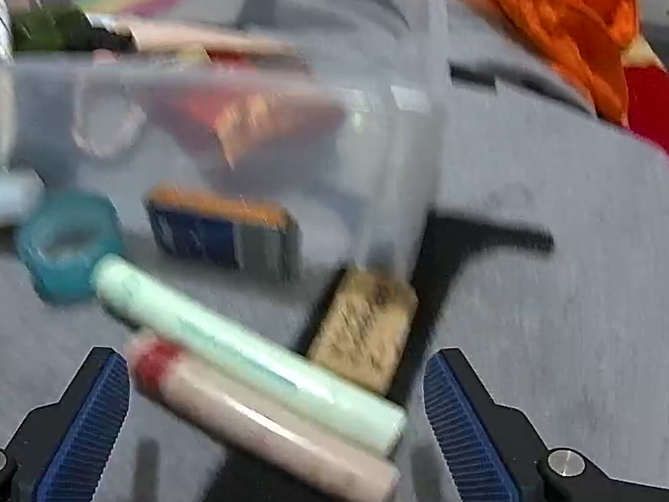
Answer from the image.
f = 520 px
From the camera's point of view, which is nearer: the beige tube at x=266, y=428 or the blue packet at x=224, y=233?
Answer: The beige tube.
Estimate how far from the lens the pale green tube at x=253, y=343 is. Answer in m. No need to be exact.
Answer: 0.15 meters or so.
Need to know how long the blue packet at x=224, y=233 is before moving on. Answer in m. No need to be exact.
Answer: It's about 0.05 meters long.
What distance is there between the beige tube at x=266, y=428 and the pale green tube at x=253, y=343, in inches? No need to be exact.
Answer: Approximately 1 inch.
